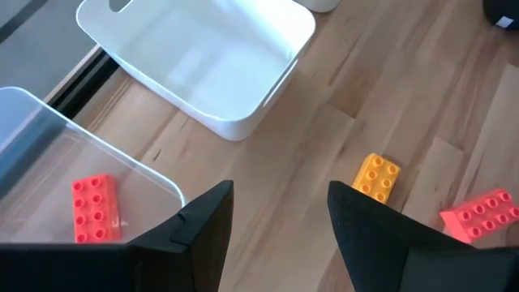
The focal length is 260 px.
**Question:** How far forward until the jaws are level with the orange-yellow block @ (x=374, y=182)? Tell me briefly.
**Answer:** About 13.5 cm, forward only.

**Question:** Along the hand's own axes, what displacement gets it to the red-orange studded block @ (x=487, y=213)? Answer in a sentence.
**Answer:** It's 20.9 cm right, 9.0 cm down and 11.9 cm forward in the gripper's frame.

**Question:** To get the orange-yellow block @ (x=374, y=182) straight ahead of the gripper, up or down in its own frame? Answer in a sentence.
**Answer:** In the gripper's frame, pointing straight at the orange-yellow block @ (x=374, y=182) requires the gripper to move down.

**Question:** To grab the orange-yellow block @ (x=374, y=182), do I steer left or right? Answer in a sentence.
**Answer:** I'd say right.

